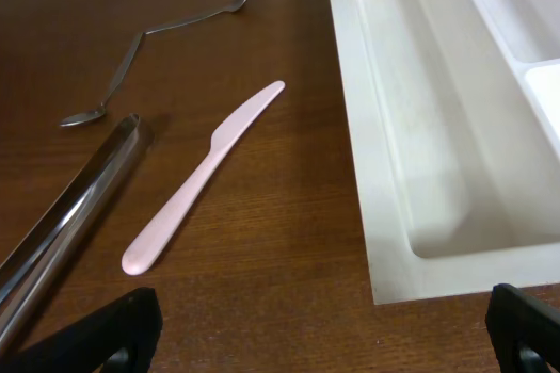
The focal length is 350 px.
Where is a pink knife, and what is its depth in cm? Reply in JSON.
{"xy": [148, 244], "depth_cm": 21.8}
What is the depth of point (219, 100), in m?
0.284
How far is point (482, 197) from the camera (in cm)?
20.2
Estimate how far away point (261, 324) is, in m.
0.187
